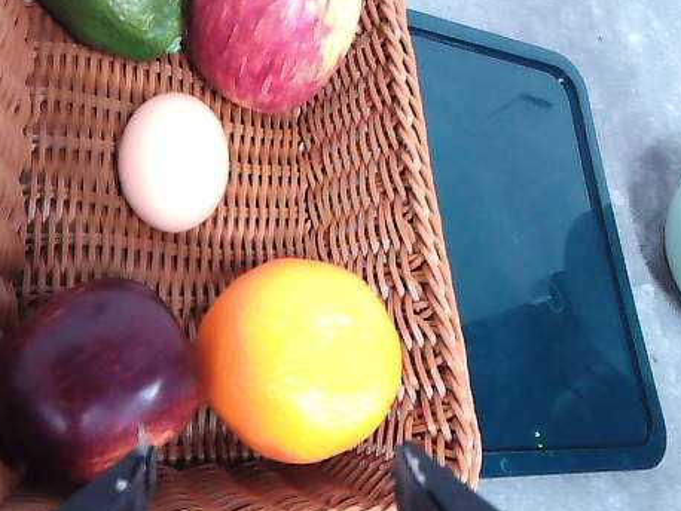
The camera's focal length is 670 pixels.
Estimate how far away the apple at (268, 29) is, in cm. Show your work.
Real size ≈ 7.1 cm
Endpoints: (189, 29), (354, 29)
Size in pixels = 354 - 189 = 165 px
Depth = focal length · real size / size in pixels = 670 · 7.1 / 165 = 28.8 cm
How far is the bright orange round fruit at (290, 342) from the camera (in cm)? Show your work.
Real size ≈ 7.2 cm
Endpoints: (253, 271), (346, 447)
Size in pixels = √((346 - 253)² + (447 - 271)²) = 199 px
Depth = focal length · real size / size in pixels = 670 · 7.2 / 199 = 24.2 cm
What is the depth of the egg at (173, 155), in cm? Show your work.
Real size ≈ 5.6 cm
Endpoints: (173, 94), (173, 232)
Size in pixels = 232 - 94 = 138 px
Depth = focal length · real size / size in pixels = 670 · 5.6 / 138 = 27.2 cm
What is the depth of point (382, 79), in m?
0.312
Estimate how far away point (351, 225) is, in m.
0.309
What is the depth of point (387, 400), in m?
0.247
